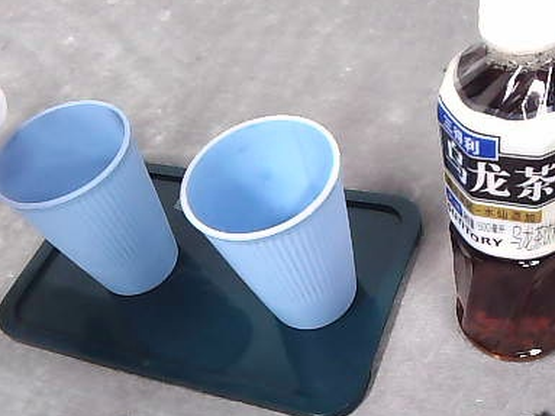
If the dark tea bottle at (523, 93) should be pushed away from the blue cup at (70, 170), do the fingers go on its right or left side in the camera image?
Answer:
left
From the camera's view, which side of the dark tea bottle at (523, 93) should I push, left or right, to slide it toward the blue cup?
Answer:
right
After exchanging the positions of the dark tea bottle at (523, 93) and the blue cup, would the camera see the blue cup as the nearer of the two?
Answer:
yes
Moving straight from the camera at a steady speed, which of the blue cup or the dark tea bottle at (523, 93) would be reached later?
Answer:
the blue cup
